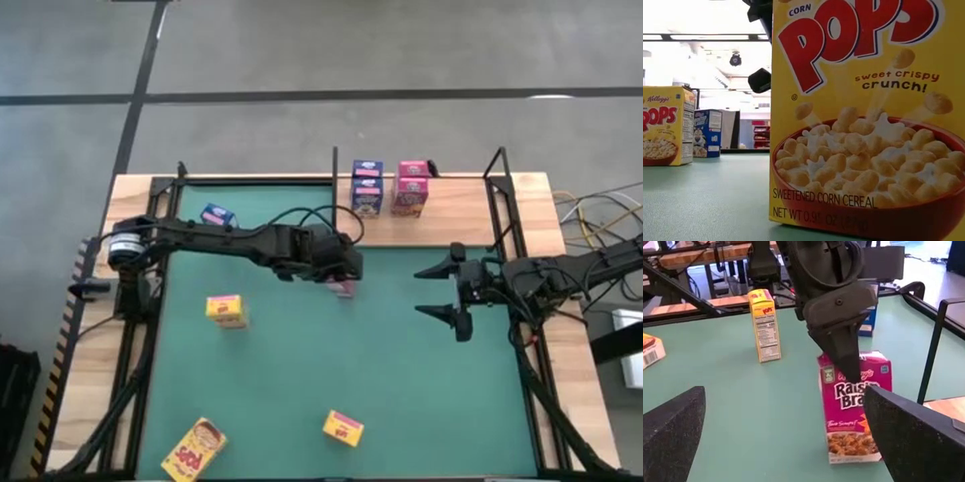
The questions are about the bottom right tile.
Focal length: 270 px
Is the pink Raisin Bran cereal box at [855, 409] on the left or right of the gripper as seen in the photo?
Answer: right
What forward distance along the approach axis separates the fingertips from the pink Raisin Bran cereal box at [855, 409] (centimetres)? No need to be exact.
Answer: ~14 centimetres
